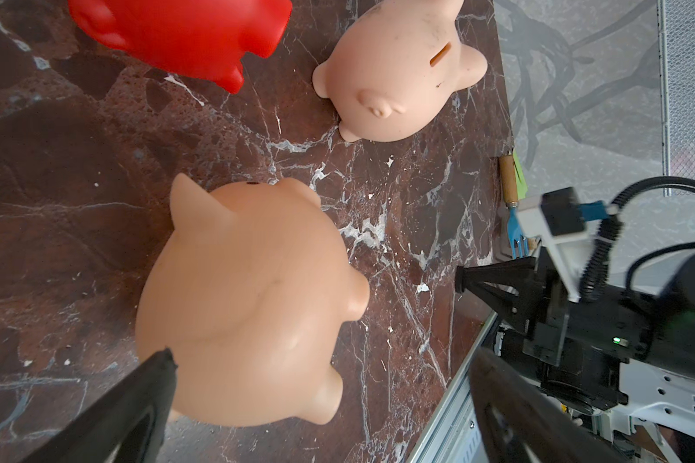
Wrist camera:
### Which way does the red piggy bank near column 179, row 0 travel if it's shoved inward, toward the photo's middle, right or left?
right

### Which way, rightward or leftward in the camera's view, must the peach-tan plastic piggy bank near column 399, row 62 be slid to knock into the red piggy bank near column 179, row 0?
leftward

